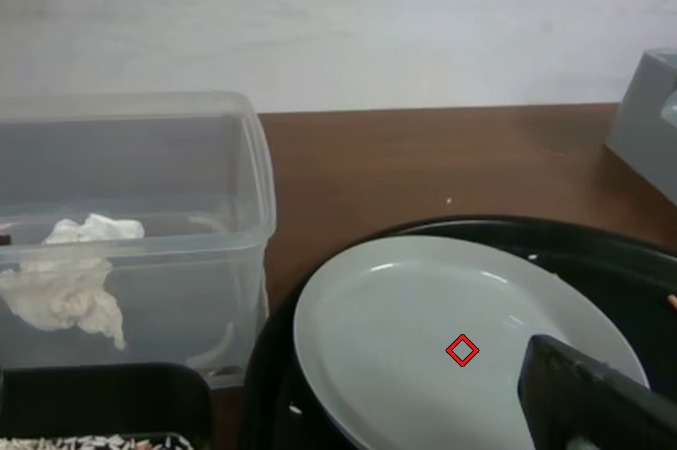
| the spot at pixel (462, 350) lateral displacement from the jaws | 12cm right |
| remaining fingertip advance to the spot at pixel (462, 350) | 17cm |
